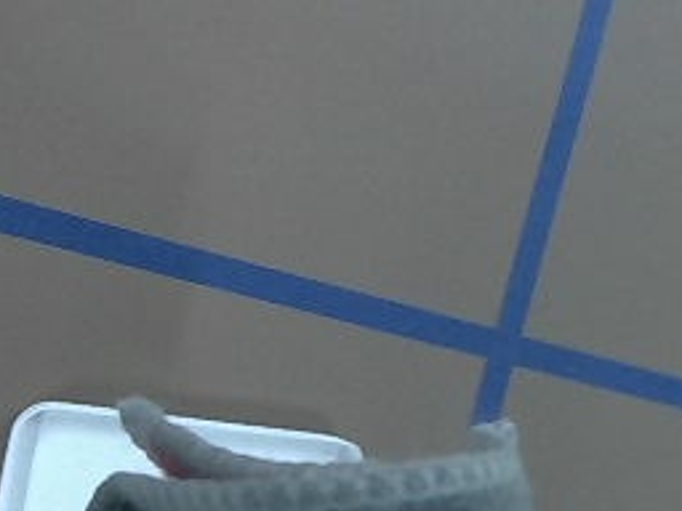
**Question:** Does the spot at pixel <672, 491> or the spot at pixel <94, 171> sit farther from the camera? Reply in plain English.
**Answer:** The spot at pixel <672, 491> is further away.

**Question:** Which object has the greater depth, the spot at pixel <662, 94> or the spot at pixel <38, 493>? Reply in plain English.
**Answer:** the spot at pixel <662, 94>

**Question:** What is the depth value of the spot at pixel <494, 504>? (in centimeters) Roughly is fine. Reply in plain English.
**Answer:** The camera is 13 cm from the spot at pixel <494, 504>.

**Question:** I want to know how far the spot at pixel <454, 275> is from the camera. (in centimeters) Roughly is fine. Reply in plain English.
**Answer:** About 39 cm from the camera.

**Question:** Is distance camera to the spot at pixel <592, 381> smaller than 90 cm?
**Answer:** yes

